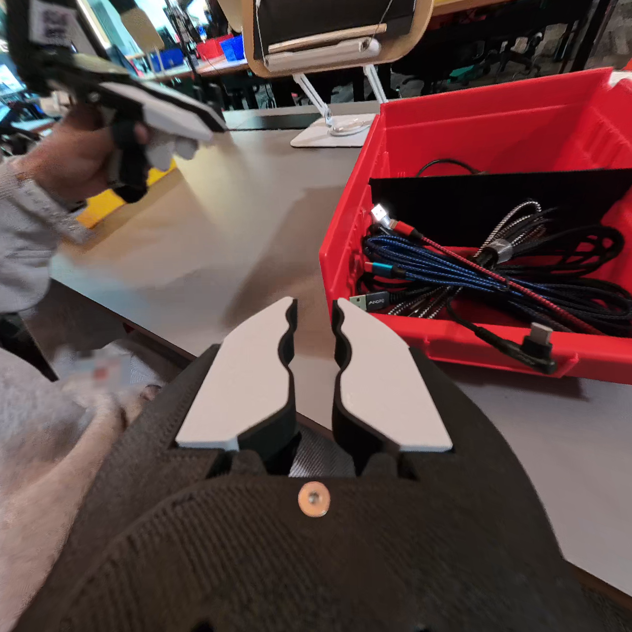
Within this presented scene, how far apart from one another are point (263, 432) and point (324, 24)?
22.80 inches

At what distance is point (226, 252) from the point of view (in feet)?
1.20

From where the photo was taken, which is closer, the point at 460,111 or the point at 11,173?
the point at 11,173

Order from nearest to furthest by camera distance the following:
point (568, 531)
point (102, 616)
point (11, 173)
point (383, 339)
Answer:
1. point (102, 616)
2. point (383, 339)
3. point (568, 531)
4. point (11, 173)

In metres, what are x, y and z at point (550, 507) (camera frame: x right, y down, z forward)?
(0.129, 0.105, 0.146)

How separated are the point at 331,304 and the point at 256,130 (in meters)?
0.74

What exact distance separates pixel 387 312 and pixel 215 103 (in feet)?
2.89

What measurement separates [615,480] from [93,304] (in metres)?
0.54

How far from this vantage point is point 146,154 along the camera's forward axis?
0.26 meters

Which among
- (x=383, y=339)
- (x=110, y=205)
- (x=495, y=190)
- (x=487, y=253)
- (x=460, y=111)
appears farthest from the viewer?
(x=110, y=205)

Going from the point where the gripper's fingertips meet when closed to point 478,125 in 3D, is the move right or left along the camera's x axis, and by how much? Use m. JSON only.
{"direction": "right", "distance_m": 0.184}

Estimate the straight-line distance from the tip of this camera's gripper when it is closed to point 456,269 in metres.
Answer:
0.12

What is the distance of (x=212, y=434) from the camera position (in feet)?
0.21

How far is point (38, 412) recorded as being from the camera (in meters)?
0.22

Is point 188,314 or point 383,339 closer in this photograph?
point 383,339

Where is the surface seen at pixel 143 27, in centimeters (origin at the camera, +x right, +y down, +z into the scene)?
(-133.3, -223.1, 204.8)

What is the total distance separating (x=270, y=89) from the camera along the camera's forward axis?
2.38m

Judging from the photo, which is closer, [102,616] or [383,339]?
[102,616]

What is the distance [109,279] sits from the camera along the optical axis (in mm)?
381

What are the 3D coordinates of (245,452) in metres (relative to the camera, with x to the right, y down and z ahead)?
(-0.016, 0.031, 0.061)

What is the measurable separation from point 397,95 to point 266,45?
6.358 ft

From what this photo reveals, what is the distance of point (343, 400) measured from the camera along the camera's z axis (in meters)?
0.07

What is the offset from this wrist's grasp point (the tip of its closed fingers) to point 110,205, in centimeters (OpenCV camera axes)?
(-41.3, -21.6, 38.8)

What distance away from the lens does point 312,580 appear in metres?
0.04

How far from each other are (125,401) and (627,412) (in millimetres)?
404

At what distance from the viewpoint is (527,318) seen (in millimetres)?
188

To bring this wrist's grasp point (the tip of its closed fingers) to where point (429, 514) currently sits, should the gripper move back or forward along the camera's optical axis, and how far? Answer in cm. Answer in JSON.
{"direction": "back", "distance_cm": 9.7}
